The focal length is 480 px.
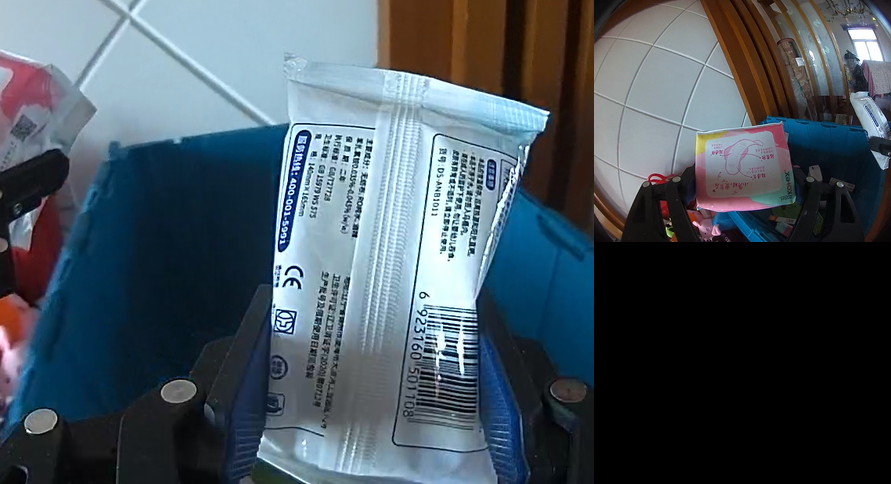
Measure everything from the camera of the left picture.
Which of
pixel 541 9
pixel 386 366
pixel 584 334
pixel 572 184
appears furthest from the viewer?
pixel 572 184

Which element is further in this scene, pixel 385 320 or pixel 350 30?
pixel 350 30

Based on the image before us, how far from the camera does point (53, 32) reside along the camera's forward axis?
712 millimetres

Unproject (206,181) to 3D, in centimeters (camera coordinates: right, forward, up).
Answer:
(-11.8, 61.3, 7.5)

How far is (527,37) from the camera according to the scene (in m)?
0.73

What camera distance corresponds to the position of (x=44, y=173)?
0.572 ft

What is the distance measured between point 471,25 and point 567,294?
0.55 meters

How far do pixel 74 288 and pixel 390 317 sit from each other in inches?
11.95

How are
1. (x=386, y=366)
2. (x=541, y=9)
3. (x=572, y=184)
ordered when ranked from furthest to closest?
(x=572, y=184)
(x=541, y=9)
(x=386, y=366)

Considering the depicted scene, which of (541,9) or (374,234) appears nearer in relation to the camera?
(374,234)

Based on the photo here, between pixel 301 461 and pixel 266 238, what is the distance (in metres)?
0.55

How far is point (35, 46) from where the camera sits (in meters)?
0.71

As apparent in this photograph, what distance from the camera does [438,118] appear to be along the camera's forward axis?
0.394 ft

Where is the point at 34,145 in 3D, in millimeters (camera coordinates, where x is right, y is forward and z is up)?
(-107, 171, 34)

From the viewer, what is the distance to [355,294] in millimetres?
117

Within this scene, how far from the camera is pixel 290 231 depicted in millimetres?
122

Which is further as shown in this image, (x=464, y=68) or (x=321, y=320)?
(x=464, y=68)

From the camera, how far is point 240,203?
63.5 centimetres

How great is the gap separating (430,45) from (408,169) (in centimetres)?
72.0

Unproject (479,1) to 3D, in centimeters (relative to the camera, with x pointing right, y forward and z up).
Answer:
(28.9, 67.1, 38.7)

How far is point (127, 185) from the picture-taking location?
55.6 centimetres

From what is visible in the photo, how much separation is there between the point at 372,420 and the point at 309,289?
37 mm

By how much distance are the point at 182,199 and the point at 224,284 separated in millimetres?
142
